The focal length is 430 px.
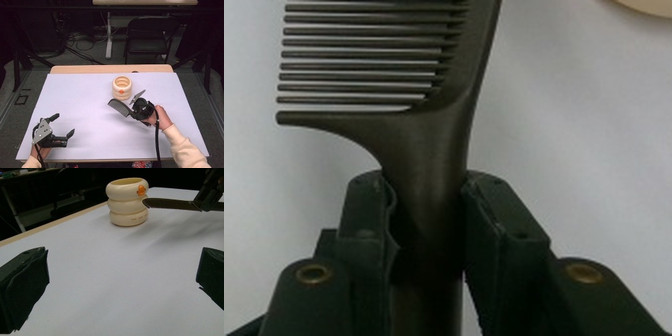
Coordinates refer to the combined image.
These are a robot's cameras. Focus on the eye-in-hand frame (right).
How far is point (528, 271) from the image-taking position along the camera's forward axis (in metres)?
0.07

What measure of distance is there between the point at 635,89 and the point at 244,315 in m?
0.17

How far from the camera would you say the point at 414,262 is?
8.7cm

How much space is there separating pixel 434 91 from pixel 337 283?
1.61 inches

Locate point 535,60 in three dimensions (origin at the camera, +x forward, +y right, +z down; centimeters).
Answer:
(17.4, 3.3, -4.2)

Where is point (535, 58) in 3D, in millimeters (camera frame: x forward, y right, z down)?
(174, 33, -42)

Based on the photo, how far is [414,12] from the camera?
0.09 meters

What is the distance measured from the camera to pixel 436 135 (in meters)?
0.08

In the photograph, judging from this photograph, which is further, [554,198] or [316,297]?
[554,198]

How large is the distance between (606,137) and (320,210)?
111 mm

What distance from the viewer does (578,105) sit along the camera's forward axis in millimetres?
173

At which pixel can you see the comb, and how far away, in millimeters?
[396,34], 85 millimeters

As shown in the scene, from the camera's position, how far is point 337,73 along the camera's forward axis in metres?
0.08

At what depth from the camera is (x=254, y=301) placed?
13.7cm

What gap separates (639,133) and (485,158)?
6.1 centimetres

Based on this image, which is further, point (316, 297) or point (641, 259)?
point (641, 259)

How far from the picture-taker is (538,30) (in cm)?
17.7

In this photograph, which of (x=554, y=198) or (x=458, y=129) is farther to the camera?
(x=554, y=198)
